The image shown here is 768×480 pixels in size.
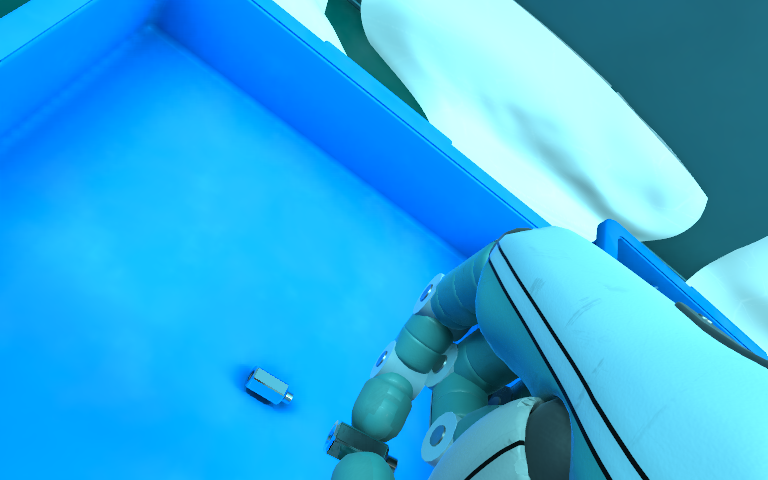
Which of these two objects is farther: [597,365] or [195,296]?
[195,296]

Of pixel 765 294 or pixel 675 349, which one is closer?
pixel 675 349

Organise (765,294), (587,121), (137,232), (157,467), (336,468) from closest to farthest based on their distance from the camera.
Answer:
(336,468) → (157,467) → (137,232) → (587,121) → (765,294)

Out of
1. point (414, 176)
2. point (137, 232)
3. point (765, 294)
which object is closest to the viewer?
point (137, 232)

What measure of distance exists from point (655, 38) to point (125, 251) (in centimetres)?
39.2

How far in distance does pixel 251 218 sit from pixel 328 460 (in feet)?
0.416

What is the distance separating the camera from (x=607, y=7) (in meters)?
0.429

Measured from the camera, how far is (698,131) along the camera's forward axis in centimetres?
47.5

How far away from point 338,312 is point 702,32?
1.097 ft

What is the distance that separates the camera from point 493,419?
0.101m

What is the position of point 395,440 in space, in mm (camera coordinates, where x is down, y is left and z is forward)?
(100, -6, 294)

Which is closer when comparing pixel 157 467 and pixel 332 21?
pixel 157 467

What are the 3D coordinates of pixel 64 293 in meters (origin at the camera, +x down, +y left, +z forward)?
(0.021, 0.128, 0.237)

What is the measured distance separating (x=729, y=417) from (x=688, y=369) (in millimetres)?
11

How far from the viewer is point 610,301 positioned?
103 millimetres

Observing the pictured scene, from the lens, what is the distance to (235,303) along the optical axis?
0.279 metres

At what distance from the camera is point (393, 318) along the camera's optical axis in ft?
1.092

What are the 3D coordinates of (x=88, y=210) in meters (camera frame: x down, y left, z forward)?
(-0.013, 0.130, 0.259)

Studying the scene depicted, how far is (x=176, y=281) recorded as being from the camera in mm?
267

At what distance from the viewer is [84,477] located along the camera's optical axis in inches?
8.28

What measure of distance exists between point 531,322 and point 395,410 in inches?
3.01

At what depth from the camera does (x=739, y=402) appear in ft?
0.244

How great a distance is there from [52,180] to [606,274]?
0.780ft
